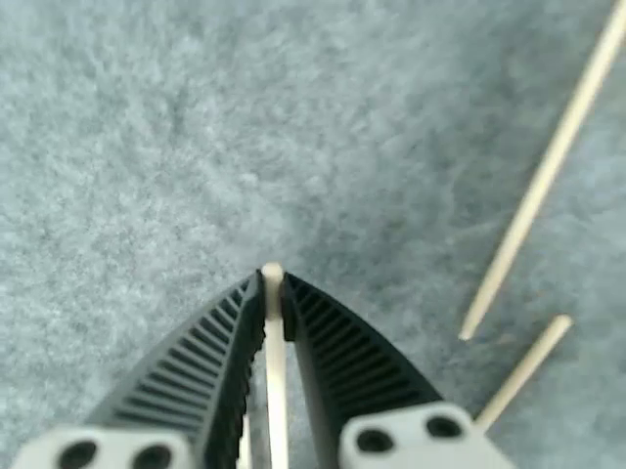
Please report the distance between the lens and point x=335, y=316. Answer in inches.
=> 4.3 inches
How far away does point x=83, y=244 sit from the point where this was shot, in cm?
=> 14.9 centimeters
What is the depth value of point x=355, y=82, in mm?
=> 141 millimeters
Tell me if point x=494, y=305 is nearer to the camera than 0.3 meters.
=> Yes
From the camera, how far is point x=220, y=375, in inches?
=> 3.5 inches
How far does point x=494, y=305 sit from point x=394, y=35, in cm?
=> 10.4 centimeters
